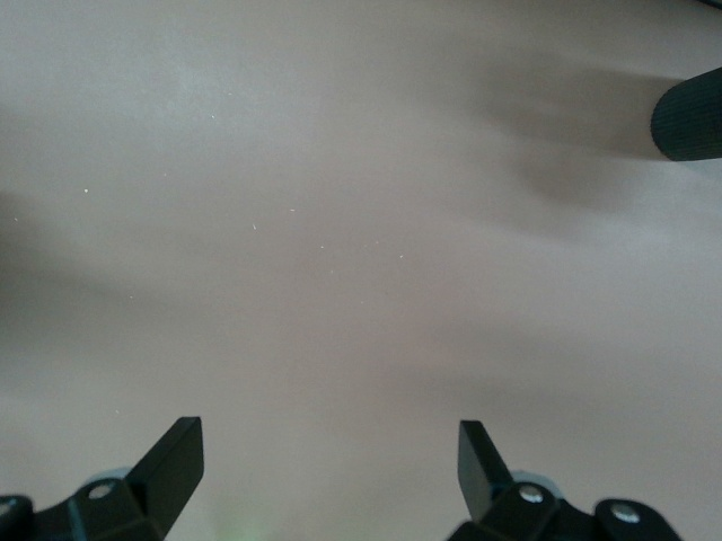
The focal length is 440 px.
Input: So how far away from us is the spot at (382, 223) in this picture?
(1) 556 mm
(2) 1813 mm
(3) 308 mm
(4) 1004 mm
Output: (1)
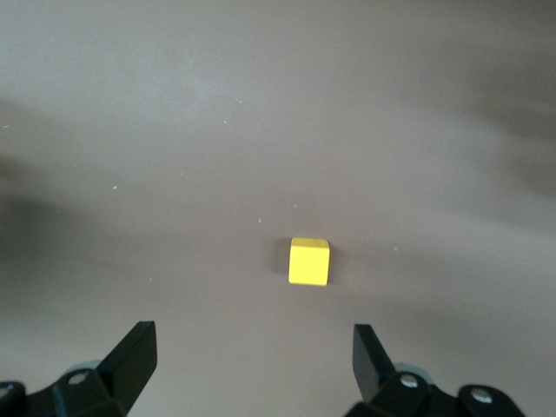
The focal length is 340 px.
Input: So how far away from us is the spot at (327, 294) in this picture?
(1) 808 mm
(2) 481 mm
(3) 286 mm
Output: (2)
